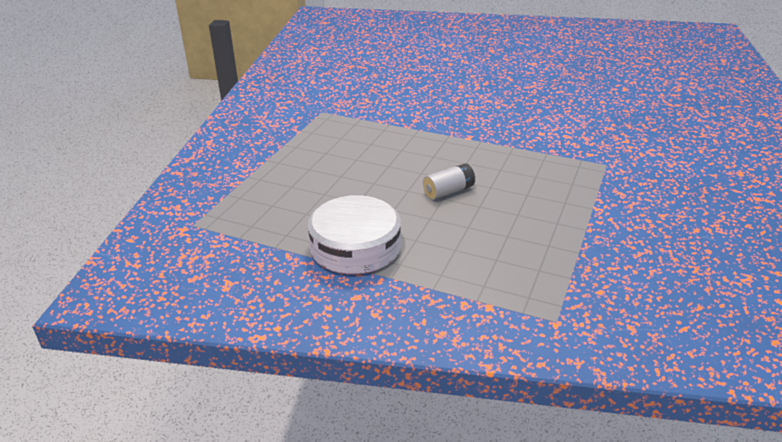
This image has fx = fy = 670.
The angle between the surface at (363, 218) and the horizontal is 0°.
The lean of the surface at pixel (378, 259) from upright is 0°.
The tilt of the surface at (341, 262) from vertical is 0°.
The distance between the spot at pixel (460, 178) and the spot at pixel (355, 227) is 15.1 centimeters.
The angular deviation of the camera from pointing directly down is 55°.
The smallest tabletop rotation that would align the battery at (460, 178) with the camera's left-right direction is 31°.
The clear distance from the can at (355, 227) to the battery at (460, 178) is 6.7 centimeters.
